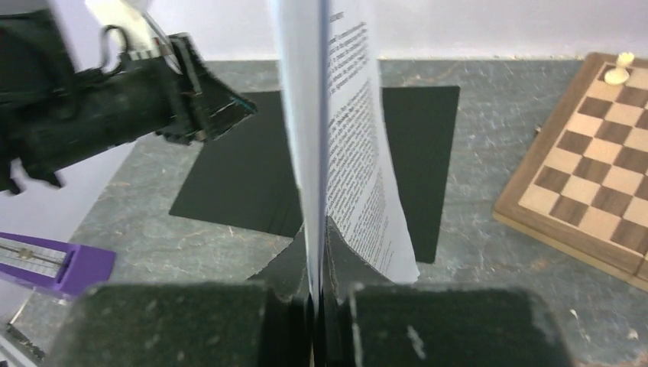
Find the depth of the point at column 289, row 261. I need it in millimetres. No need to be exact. 92 mm.
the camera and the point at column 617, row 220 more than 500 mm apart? No.
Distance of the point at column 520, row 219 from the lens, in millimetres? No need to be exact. 390 mm.
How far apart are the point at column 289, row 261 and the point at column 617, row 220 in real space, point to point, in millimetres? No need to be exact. 421 mm.
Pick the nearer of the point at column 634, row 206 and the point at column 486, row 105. The point at column 634, row 206.
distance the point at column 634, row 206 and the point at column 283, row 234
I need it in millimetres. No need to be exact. 435 mm.
